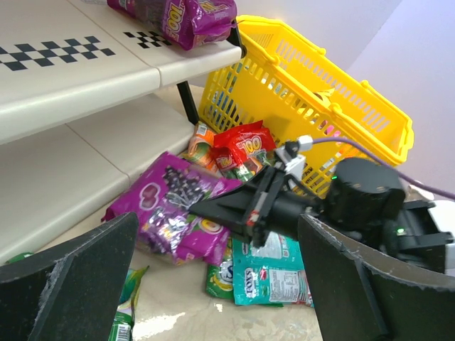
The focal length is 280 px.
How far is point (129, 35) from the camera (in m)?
0.352
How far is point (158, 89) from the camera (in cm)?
33.3
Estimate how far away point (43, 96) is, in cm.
22.0
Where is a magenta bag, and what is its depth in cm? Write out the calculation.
Position in the image: (173, 184)
Opposite edges: (129, 190), (228, 230)
Span in the image = √((228 - 129)² + (230 - 190)²) = 107 px
Actual span ≈ 14.1 cm
Distance from the camera = focal length · actual span / span in the image = 280 · 14.1 / 107 = 36.9 cm
